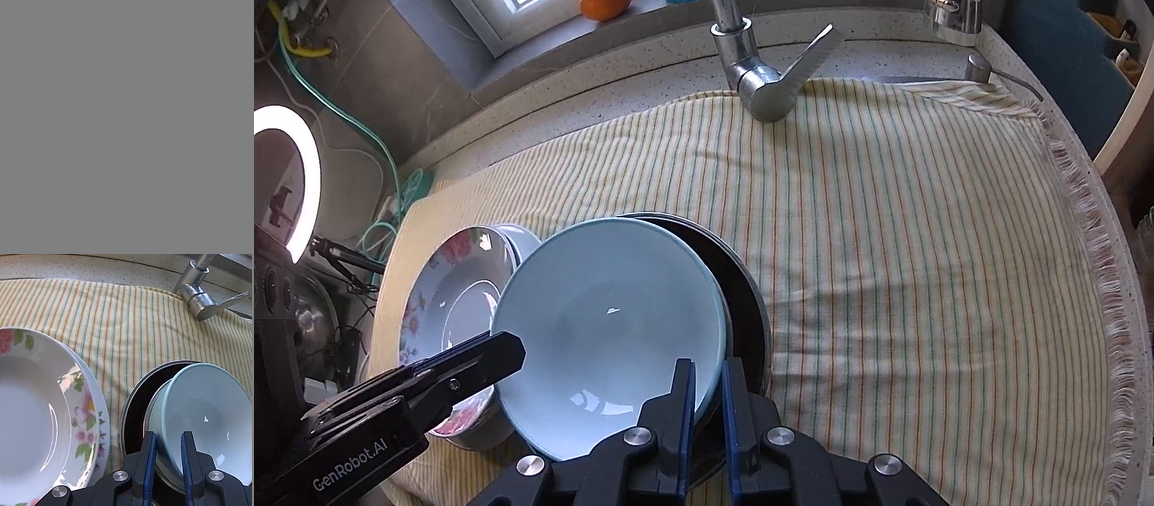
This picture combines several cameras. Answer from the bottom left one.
Judging by eye, the striped cloth at [115, 321] is twenty-seven centimetres from the camera.
How much farther the chrome faucet at [206, 295] is than the pale blue bowl at [206, 416] from the camera: thirteen centimetres.
From where the picture was taken, the floral plate at [7, 423] is about seventeen centimetres away.
